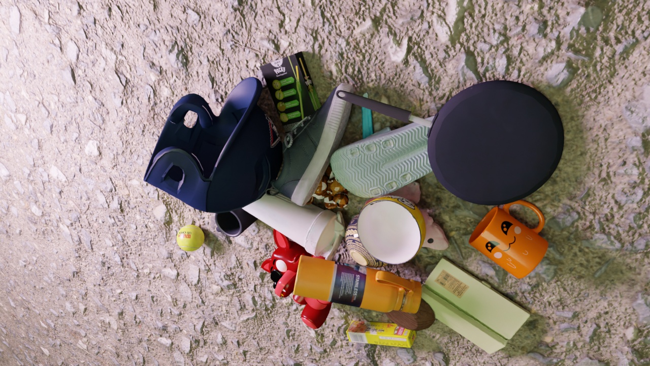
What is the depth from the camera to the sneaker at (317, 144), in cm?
81.4
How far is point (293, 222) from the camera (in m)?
0.90
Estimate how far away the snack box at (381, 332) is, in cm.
101.3
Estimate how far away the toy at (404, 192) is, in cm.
85.0
